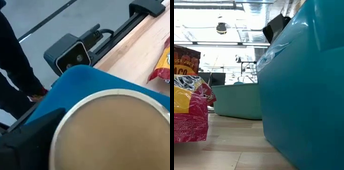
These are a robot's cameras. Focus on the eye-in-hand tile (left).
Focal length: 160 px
Input: Which gripper-frame move puts the fingers right at the blue container at pixel [82, 80]? I need it in metres. Roughly is fine. Use signs: + is left and down and forward.
Output: 0.03, -0.01, 0.05
Input: whats the distance gripper tips -> the round can at pixel [116, 132]
I need it in metres. Roughly is fine.
Output: 0.04
